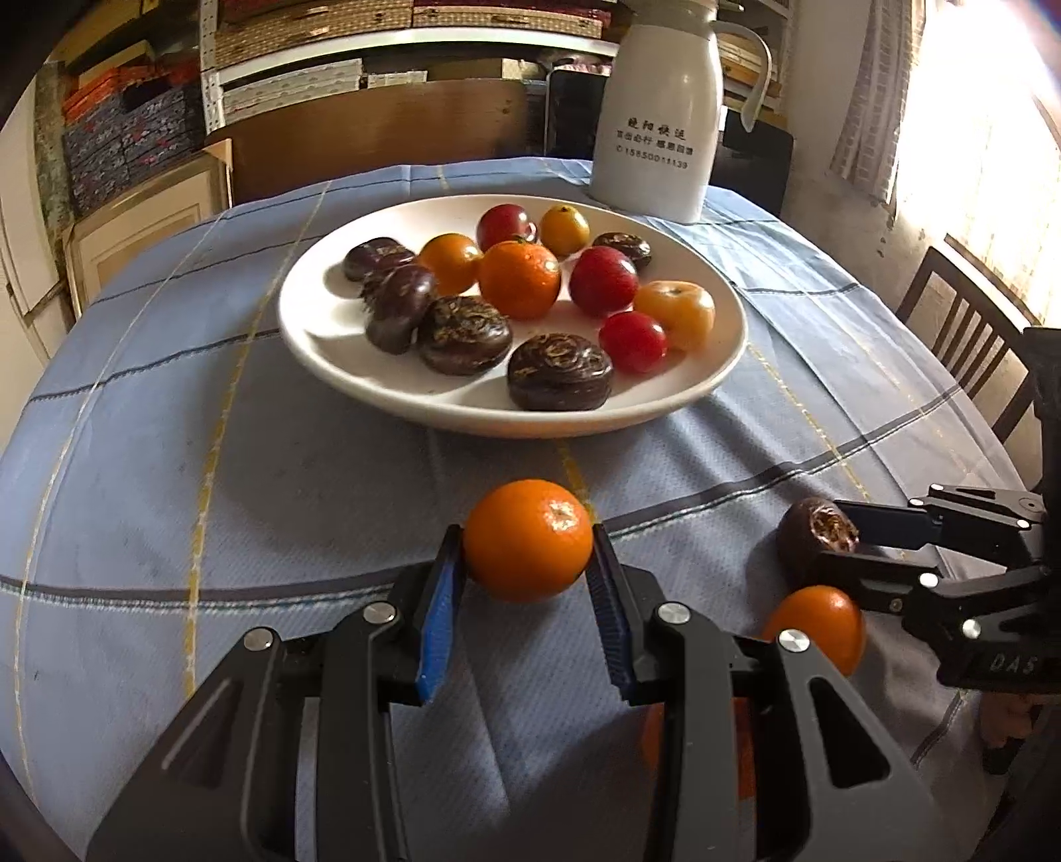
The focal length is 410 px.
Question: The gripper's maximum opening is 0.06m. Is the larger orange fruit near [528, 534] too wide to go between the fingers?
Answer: no

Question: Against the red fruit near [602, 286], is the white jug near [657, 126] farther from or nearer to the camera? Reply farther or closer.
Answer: farther

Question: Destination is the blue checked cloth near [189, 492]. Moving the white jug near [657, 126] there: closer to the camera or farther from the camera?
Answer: closer

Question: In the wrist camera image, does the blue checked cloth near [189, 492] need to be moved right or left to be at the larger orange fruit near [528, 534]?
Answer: right

